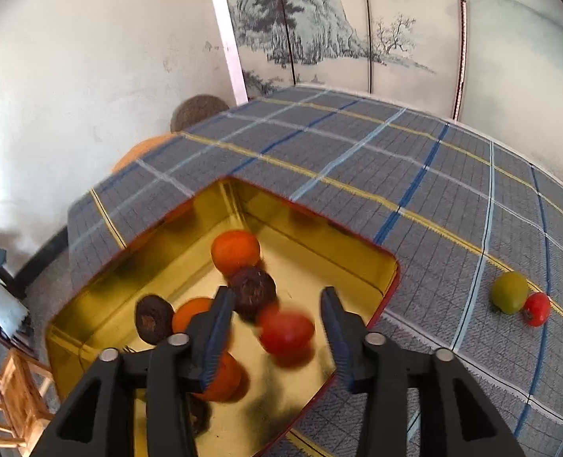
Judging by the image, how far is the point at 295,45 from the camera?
1.07 m

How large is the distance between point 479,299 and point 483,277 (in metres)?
0.03

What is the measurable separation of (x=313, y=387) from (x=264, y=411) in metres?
0.04

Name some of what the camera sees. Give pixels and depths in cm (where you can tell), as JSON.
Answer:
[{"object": "gold-lined tin", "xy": [238, 203], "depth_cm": 23.8}, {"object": "blurred red fruit", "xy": [287, 333], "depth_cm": 12.8}, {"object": "grey-blue checked tablecloth", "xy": [357, 152], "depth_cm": 31.7}, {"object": "small red fruit", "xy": [537, 309]}, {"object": "green fruit", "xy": [510, 292]}]

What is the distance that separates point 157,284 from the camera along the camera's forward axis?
20.1cm

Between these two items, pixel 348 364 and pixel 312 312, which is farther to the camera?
pixel 312 312

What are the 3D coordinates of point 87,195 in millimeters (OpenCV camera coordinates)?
(-371, -64, 354)

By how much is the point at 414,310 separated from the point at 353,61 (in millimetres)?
1181

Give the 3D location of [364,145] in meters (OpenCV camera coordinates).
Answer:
(0.122, -0.123, 0.330)

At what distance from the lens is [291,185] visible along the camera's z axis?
280 millimetres

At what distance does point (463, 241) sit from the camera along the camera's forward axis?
0.634 feet

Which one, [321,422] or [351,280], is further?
[351,280]

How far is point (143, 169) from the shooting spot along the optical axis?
37.2cm

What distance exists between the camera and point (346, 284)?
0.597 ft

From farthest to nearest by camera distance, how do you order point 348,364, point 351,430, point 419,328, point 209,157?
1. point 209,157
2. point 419,328
3. point 351,430
4. point 348,364

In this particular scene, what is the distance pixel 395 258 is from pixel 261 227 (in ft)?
0.43

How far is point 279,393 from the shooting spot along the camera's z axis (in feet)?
0.44

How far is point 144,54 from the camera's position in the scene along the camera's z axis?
1026 mm
